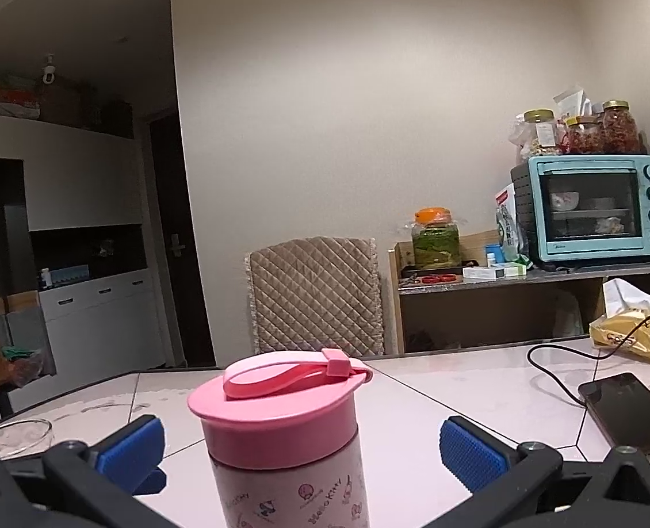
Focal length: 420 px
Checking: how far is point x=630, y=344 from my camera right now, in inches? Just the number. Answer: 19.1
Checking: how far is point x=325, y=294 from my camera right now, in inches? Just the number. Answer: 52.3
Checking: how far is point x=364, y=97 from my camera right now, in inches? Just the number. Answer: 54.6
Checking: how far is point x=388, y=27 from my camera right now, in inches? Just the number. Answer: 52.8
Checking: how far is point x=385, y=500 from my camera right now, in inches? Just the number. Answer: 11.9
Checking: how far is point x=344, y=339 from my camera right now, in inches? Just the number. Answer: 51.6
